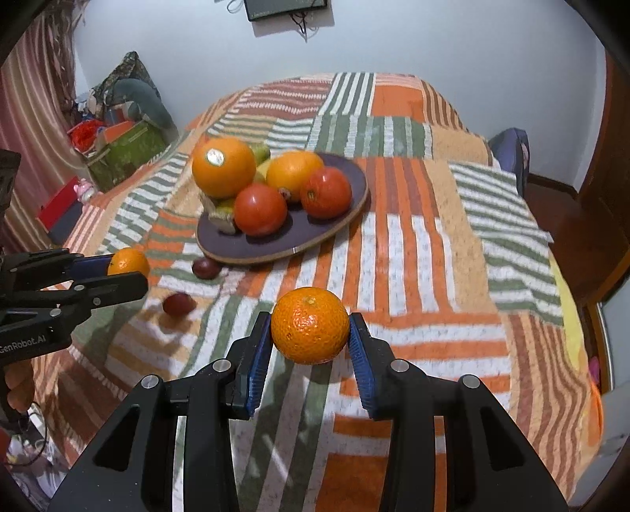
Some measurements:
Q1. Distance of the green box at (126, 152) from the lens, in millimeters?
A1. 1038 millimeters

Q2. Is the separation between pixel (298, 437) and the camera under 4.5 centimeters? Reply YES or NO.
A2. NO

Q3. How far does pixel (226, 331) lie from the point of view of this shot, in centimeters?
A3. 15.9 centimeters

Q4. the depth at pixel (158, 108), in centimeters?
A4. 108.0 centimeters

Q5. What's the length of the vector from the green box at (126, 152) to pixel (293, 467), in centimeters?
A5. 161.2 centimeters

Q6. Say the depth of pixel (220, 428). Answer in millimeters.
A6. 51 millimeters

